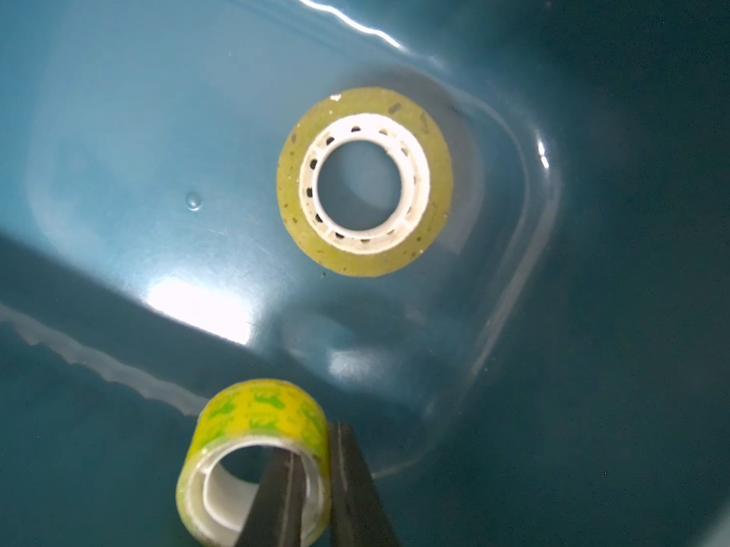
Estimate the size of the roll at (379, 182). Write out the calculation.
True size ~ 6.0 cm
Edge pixels: (277, 182), (452, 182)
Size in the image = 452 - 277 = 175 px
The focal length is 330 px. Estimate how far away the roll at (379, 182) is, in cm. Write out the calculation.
Distance from the camera = focal length * true size / size in the image = 330 * 6.0 / 175 = 11.3 cm
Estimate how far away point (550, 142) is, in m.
0.106
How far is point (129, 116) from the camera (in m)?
0.115
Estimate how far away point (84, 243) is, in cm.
12.5
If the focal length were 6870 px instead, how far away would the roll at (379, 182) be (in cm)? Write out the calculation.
Distance from the camera = focal length * true size / size in the image = 6870 * 6.0 / 175 = 235.5 cm
